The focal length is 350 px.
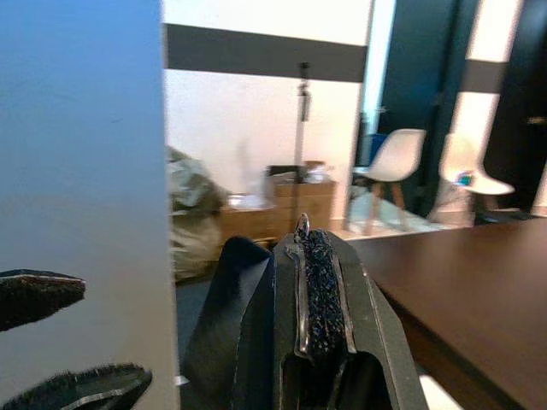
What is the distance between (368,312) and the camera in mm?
71

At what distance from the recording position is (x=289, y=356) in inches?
2.44

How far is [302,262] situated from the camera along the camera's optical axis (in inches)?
3.20

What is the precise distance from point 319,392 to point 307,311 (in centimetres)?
1.5

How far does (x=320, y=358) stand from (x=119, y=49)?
0.289m

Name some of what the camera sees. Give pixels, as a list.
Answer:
- black case [224, 325]

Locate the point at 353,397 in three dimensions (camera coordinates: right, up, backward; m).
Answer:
(0.015, -0.038, -0.065)

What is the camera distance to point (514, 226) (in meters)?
0.879

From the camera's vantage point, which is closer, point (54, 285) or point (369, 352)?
point (369, 352)

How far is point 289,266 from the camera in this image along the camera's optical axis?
3.18 inches

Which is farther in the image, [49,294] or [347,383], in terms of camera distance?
[49,294]

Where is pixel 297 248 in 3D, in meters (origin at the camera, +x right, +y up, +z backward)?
(0.006, -0.013, -0.087)

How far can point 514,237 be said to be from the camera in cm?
83.5

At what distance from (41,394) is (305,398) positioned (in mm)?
107

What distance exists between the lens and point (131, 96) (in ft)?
0.940

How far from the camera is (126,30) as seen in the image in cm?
27.3

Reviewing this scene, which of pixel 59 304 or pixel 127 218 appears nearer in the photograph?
pixel 59 304
